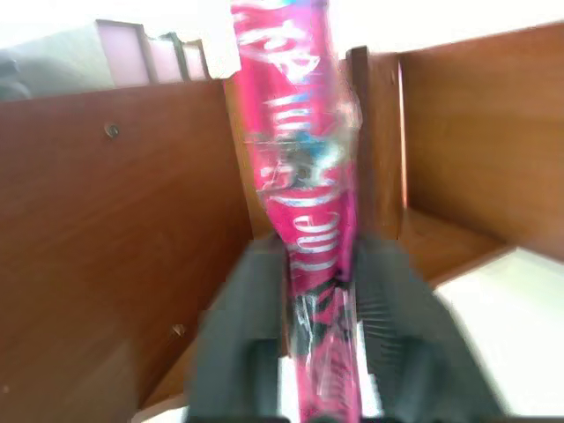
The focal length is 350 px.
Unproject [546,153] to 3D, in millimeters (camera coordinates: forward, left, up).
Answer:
(249, -190, 43)

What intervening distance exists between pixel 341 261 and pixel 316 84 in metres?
0.043

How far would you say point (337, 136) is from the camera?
0.076 m

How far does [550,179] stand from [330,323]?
9.80 inches

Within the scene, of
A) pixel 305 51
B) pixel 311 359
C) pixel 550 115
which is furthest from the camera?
pixel 550 115

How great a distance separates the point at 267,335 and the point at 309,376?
4.2 centimetres

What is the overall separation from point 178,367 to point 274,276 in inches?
6.61

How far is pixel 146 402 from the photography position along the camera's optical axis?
18.6 centimetres

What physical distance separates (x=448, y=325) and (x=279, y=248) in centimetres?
3.9

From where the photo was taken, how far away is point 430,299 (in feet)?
0.229

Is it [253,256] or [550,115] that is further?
[550,115]

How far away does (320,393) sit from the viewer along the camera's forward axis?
99 mm

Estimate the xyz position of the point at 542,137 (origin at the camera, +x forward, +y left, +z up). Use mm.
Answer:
(250, -188, 55)

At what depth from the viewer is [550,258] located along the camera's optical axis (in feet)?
0.888

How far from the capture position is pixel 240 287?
0.241 ft

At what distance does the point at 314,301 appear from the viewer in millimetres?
90

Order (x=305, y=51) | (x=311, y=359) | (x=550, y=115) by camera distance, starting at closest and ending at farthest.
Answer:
(x=305, y=51) → (x=311, y=359) → (x=550, y=115)

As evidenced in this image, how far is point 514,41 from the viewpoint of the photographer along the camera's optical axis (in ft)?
0.814

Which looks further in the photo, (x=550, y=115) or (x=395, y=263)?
(x=550, y=115)

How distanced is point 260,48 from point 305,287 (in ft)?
0.186

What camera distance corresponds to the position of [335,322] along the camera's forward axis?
0.303ft

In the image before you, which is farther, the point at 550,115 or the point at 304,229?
the point at 550,115

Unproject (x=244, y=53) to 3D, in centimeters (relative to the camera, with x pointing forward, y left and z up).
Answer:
(7.0, 0.8, 3.2)
